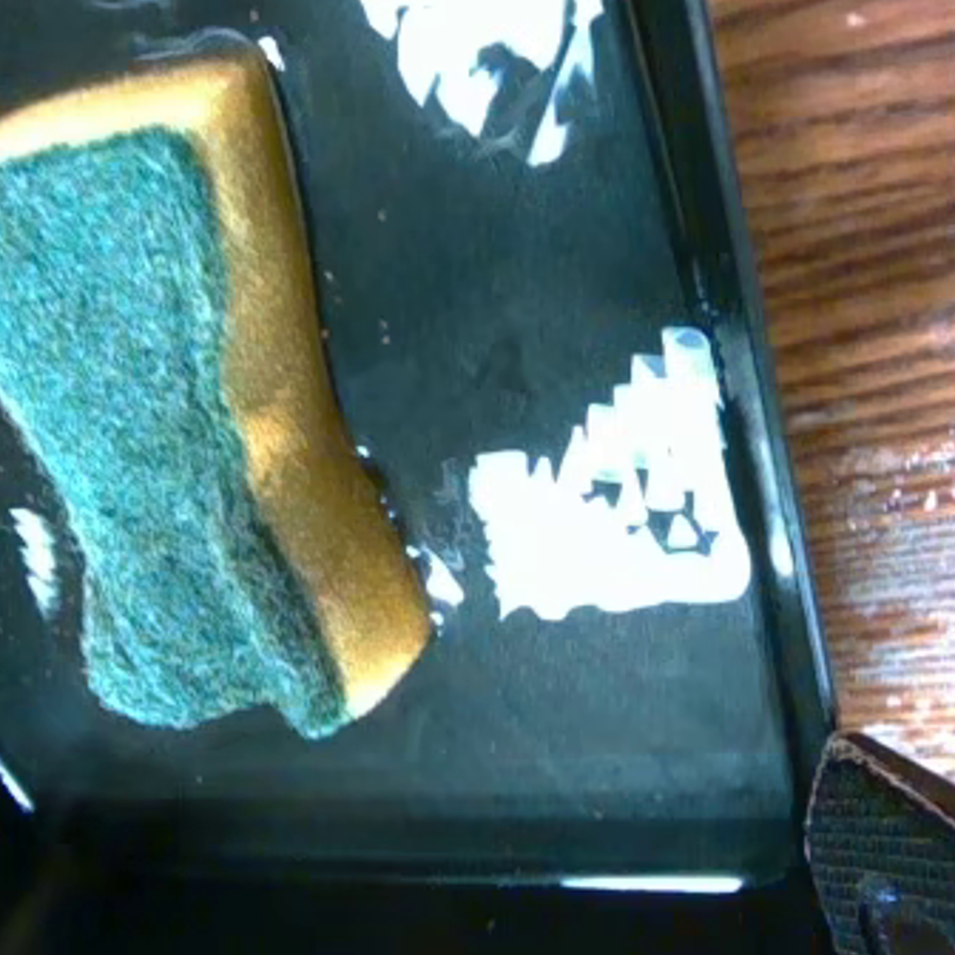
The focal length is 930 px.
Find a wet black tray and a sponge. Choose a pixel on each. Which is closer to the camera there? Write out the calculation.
Wet black tray: at (592, 743), depth ≈ 16.2 cm
Sponge: at (89, 237), depth ≈ 10.8 cm
Comparison: 10.8 < 16.2
Closer: sponge
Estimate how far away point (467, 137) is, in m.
0.117
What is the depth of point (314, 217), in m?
0.128
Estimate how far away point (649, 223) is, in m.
0.116
